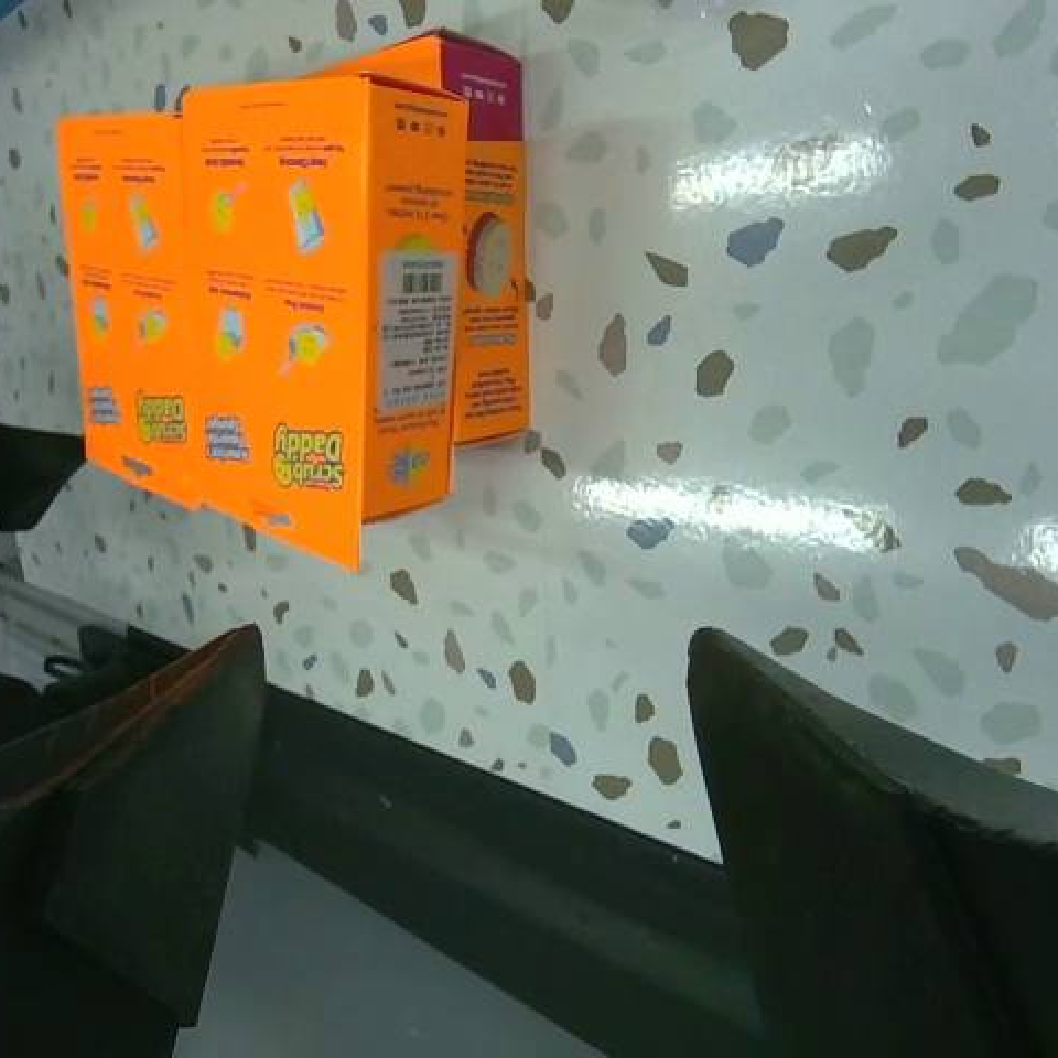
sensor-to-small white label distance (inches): 10.9
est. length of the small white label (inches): 1.9
